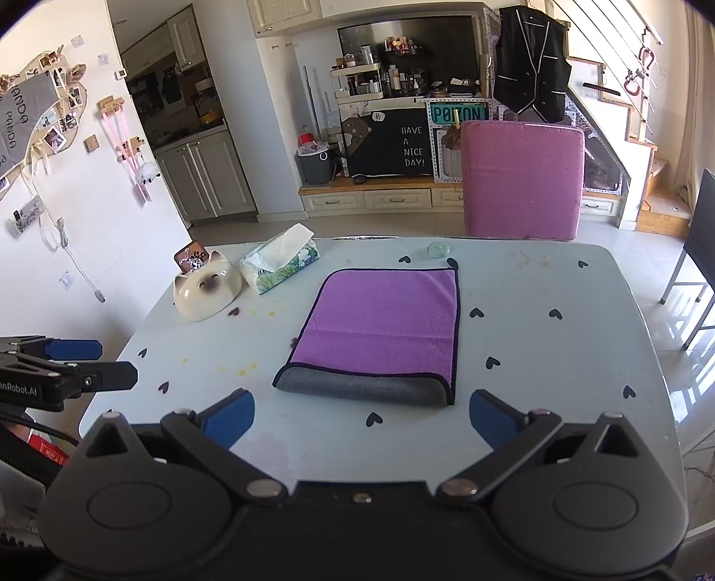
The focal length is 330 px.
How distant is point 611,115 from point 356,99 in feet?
5.493

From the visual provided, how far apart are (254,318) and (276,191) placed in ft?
6.652

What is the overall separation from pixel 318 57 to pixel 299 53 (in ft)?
0.552

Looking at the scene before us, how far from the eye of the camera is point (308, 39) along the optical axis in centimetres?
186.9

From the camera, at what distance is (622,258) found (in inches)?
65.33

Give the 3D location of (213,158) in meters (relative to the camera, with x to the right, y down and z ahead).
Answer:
(-1.235, -1.238, 2.306)

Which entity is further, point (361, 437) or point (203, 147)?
point (203, 147)

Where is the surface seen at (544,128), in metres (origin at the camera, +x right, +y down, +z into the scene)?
(1.005, -1.017, 1.456)

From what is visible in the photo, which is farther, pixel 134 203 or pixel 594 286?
pixel 134 203

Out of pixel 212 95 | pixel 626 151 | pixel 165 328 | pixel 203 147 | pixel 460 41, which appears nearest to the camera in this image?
pixel 165 328

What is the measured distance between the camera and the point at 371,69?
170.9 centimetres

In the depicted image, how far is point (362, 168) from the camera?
224.8 centimetres

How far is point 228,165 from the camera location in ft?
7.698

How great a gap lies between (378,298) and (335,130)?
226.1 cm

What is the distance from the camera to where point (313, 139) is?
2.271 metres

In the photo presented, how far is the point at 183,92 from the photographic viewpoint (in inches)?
88.62

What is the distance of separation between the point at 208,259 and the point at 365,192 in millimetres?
1771

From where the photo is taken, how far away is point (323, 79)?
2120 mm

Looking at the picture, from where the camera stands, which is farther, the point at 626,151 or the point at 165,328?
the point at 626,151

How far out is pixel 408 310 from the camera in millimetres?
628

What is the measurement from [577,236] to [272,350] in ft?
6.950

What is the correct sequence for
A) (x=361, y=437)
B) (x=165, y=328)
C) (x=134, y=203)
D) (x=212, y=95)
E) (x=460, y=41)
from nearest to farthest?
1. (x=361, y=437)
2. (x=165, y=328)
3. (x=134, y=203)
4. (x=460, y=41)
5. (x=212, y=95)

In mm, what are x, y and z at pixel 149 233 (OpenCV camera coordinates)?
(-942, -337, 1201)
